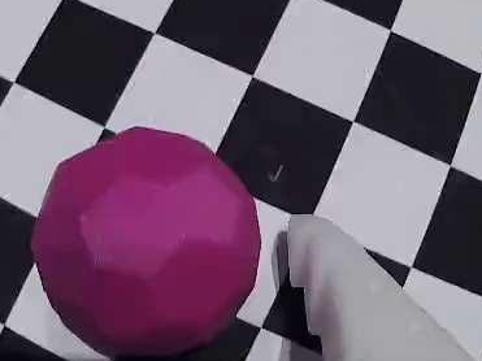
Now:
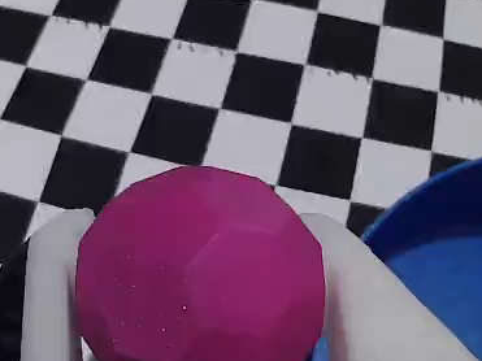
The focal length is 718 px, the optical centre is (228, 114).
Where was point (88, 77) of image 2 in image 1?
out of view
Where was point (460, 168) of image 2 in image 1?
out of view
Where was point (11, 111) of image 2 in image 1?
out of view
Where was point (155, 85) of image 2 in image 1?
out of view
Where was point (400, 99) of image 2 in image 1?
out of view
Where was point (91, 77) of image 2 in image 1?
out of view
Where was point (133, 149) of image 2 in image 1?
out of view
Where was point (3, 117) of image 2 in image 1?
out of view
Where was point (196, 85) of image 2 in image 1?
out of view
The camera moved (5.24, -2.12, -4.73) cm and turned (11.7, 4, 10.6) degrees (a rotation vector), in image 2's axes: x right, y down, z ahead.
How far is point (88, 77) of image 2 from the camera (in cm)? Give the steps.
Match in image 1: out of view, so can't triangulate
Depth by eye ~ 20.6 cm
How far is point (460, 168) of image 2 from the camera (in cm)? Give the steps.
Match in image 1: out of view, so can't triangulate
Depth by eye ~ 14.4 cm
